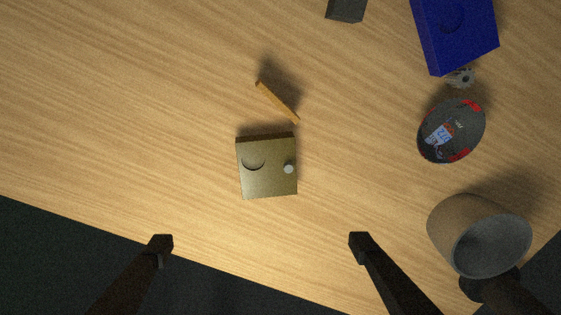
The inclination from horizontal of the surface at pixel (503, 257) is 89°.
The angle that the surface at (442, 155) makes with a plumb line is 38°.
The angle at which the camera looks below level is 69°.
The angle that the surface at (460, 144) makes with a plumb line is 38°.
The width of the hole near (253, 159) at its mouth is 0.030 m.
